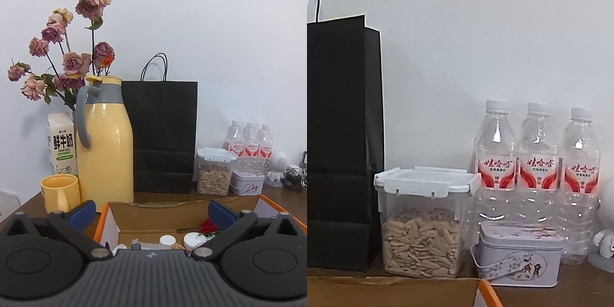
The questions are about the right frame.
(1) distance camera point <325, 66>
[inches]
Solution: 18.3 inches.
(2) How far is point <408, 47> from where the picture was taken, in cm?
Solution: 57.6 centimetres.
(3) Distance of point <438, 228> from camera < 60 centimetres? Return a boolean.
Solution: True
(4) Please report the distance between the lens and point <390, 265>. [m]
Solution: 0.474 metres.
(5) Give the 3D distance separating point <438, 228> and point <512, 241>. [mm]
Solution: 92 millimetres.
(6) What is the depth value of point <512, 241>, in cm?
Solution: 46.6 centimetres.
